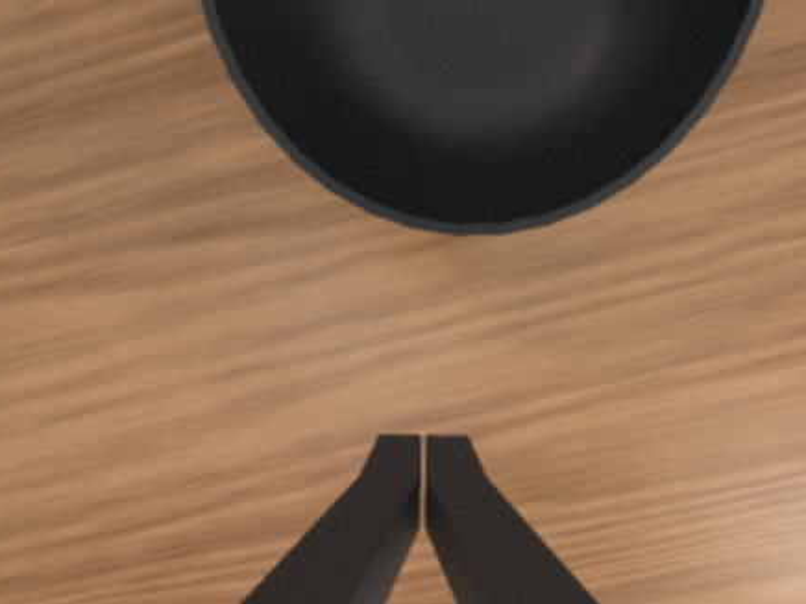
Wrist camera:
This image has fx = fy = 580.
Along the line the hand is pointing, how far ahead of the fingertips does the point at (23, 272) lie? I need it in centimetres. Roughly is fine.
9 cm ahead.
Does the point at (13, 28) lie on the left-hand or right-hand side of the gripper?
My answer: left.
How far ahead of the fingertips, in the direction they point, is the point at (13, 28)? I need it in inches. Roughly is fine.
That'd be 3 in.
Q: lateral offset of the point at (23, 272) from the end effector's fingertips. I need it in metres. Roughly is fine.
Around 0.14 m left.
